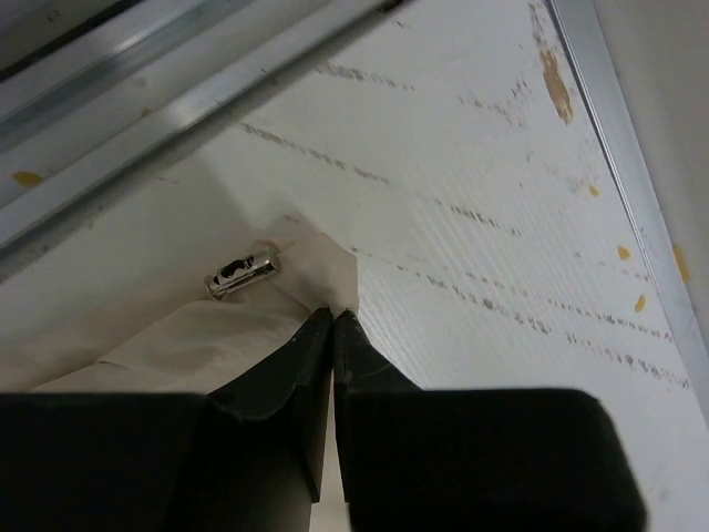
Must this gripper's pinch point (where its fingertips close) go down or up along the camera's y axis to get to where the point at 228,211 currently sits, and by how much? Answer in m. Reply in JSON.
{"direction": "up", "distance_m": 0.037}

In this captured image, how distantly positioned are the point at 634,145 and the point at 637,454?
17.0 centimetres

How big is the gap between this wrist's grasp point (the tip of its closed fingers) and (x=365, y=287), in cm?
2.3

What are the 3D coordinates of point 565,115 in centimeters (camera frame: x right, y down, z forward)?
(8.9, -6.7, 18.4)

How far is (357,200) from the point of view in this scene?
16.1 centimetres

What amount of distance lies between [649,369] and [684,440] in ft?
0.21

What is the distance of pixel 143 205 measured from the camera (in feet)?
0.45

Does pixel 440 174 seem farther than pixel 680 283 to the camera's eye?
No

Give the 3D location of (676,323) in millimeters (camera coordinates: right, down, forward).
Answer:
(188, 30, 252)

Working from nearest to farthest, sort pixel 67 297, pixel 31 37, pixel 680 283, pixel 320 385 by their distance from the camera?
pixel 320 385
pixel 67 297
pixel 31 37
pixel 680 283

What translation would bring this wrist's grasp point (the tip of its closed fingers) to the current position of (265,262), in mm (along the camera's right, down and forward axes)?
(-24, -20, -7)

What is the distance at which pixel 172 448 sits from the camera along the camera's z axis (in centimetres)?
3.1

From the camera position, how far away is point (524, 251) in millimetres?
190

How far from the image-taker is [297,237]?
0.16m

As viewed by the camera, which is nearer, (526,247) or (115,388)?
(115,388)

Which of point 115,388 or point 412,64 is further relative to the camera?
point 412,64

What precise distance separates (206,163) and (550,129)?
14.0 cm

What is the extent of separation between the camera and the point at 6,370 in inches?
5.20

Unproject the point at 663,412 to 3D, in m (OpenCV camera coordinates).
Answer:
(0.173, 0.080, 0.243)

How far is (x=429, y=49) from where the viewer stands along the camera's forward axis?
0.16 metres

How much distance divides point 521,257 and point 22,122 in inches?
8.08

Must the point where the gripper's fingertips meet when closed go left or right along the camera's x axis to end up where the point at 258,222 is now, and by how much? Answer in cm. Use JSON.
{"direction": "left", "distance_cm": 2.9}

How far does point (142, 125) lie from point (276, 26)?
0.237ft

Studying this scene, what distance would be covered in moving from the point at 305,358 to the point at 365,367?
0.01 metres

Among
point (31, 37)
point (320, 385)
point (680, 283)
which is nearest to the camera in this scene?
point (320, 385)

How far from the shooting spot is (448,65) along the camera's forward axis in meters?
0.16

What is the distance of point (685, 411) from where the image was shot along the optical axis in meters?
0.25
